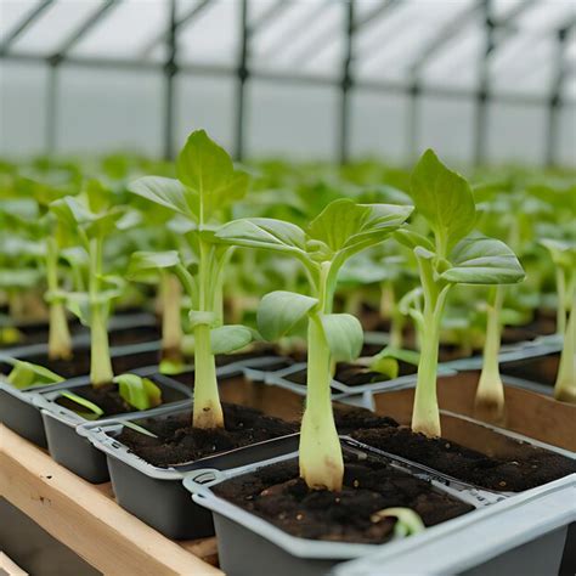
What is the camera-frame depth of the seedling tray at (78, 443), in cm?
44.0
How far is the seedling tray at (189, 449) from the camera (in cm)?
38.2
